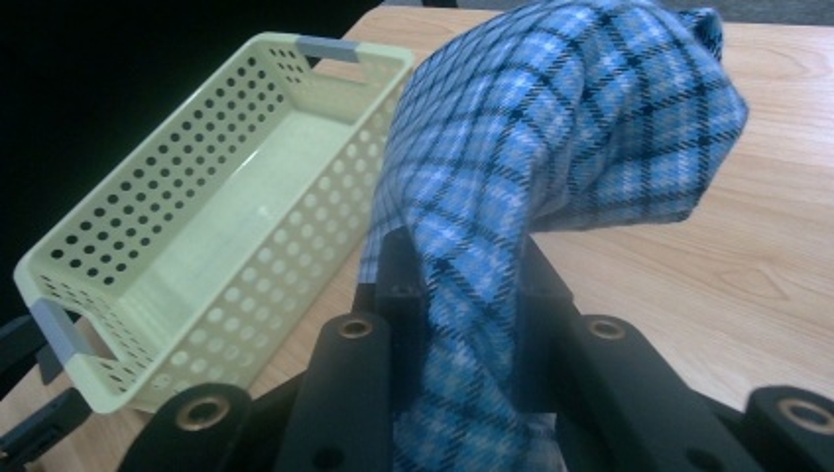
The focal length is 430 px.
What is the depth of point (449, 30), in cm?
45.7
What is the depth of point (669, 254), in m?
0.25
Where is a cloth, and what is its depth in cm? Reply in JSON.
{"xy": [571, 113], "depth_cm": 8.3}
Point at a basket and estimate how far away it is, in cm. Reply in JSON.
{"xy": [195, 254], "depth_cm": 39.6}
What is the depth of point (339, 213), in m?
0.30
